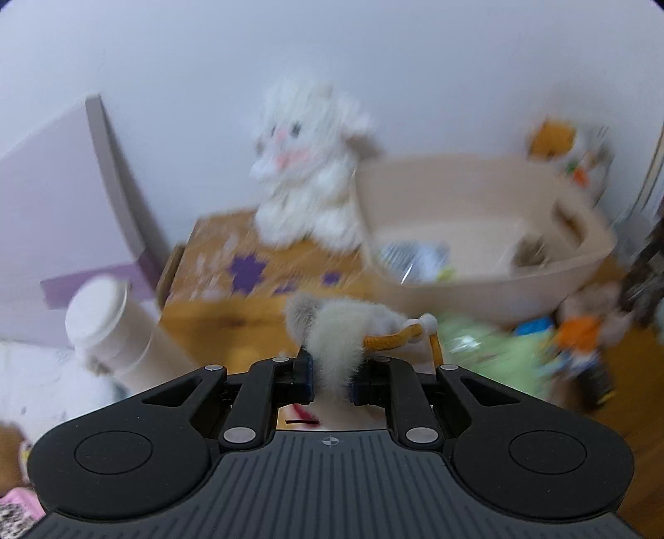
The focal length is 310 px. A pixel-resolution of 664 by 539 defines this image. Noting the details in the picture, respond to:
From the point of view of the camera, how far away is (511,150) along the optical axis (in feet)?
1.49

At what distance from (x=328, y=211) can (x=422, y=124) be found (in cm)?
21.4

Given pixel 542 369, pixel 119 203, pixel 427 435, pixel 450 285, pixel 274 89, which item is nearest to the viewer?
pixel 427 435

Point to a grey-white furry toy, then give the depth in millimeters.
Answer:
[336, 331], 117 millimeters

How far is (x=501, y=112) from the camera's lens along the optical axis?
402 mm

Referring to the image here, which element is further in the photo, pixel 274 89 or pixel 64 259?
pixel 64 259

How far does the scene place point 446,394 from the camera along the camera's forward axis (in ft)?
0.28

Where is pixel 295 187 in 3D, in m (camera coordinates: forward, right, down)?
(0.380, -0.045, -0.109)

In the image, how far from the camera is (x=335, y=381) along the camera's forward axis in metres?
0.11

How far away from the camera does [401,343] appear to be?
118 millimetres

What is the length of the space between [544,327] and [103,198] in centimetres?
63.8

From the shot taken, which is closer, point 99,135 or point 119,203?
point 99,135

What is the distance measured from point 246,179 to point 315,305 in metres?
0.42

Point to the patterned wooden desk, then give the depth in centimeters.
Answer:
(233, 265), 43.8 centimeters

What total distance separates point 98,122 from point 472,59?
1.895 feet

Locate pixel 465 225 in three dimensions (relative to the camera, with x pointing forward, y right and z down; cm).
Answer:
(43.5, 20.1, -7.3)

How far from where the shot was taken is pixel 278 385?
99mm

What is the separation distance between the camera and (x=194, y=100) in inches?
14.73

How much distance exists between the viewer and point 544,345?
0.899 feet
